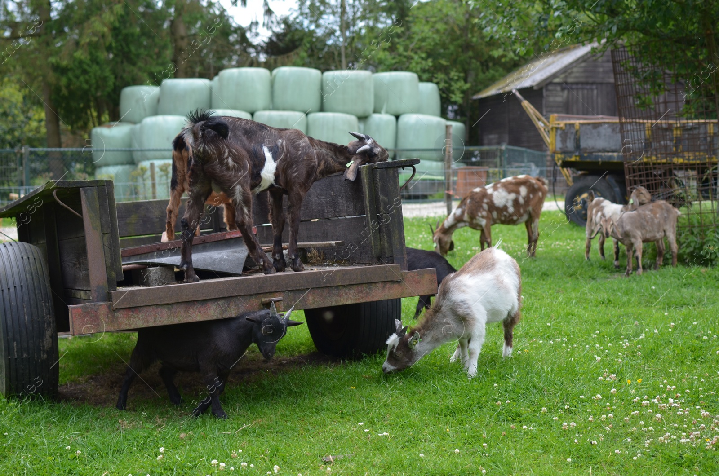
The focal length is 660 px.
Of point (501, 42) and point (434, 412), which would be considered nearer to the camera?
point (434, 412)

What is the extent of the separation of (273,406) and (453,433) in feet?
4.29

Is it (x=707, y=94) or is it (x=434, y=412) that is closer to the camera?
(x=434, y=412)

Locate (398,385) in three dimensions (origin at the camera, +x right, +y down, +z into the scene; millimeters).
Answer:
(295, 1110, 4910)

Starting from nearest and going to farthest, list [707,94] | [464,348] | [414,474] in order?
[414,474] < [464,348] < [707,94]

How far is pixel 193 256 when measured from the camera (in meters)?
5.04

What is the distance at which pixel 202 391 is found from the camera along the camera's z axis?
16.9 ft

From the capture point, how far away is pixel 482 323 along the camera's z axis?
5.07 meters

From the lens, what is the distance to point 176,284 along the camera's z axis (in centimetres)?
400

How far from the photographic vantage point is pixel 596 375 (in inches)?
198

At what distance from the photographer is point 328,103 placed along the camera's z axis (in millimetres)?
25125

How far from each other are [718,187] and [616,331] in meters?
4.20

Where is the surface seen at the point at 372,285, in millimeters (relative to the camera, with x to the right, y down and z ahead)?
(89, 332, 4543)

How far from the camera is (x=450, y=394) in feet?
15.3

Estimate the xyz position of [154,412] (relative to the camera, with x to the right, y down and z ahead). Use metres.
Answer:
(-1.44, 1.22, 4.59)

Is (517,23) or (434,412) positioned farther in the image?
(517,23)

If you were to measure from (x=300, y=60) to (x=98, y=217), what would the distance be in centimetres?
2581

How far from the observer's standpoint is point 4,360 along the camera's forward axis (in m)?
4.18

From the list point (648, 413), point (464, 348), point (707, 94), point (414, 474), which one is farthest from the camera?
point (707, 94)

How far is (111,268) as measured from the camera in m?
3.94

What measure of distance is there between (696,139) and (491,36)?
367 centimetres

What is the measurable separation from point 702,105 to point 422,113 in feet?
55.7

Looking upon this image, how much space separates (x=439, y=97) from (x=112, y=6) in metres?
13.0
